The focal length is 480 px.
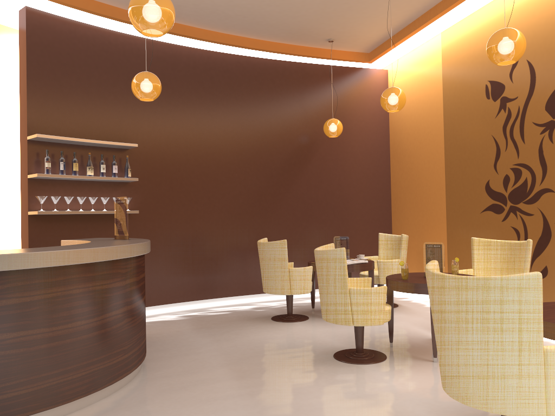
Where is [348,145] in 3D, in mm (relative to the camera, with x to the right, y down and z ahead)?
(1187, -1041, 8066)

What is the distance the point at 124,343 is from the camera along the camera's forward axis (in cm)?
368

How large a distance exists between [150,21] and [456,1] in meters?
4.32

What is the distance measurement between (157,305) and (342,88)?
456 centimetres

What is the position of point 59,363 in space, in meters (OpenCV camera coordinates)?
(-1.42, 1.01, 3.12)

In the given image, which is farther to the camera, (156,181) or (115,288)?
(156,181)

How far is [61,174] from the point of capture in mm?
5671

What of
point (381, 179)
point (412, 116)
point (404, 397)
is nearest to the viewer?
point (404, 397)

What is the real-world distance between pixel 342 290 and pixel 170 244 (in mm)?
3398

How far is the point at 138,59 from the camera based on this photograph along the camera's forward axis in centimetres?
656

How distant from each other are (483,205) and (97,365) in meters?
4.86

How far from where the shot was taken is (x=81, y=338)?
128 inches

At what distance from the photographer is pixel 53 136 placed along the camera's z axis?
552 cm

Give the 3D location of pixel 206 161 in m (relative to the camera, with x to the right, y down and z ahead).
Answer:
(-1.05, -0.69, 7.11)

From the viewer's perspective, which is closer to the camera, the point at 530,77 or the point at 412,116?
the point at 530,77

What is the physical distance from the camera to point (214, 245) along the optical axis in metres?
7.13

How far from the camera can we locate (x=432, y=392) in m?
3.44

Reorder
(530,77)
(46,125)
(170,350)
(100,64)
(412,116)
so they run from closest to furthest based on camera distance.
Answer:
1. (170,350)
2. (530,77)
3. (46,125)
4. (100,64)
5. (412,116)

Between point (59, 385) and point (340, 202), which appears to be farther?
point (340, 202)

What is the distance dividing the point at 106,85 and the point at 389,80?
4659 mm

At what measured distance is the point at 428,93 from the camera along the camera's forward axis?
7.18 metres

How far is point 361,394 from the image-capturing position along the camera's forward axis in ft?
11.3

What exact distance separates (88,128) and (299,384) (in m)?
4.23
